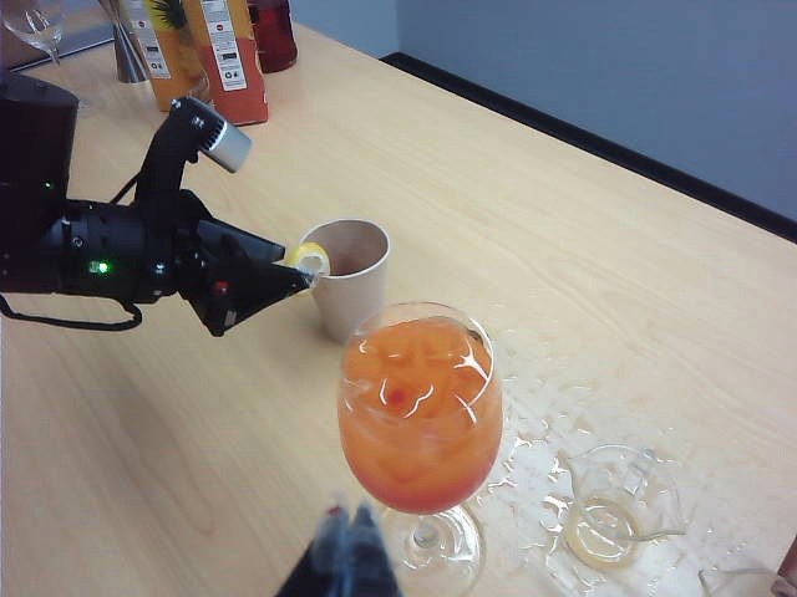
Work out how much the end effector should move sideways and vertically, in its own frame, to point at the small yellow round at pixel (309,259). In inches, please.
Left 2.8 inches and down 4.7 inches
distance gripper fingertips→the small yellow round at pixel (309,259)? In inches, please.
Approx. 13.6 inches
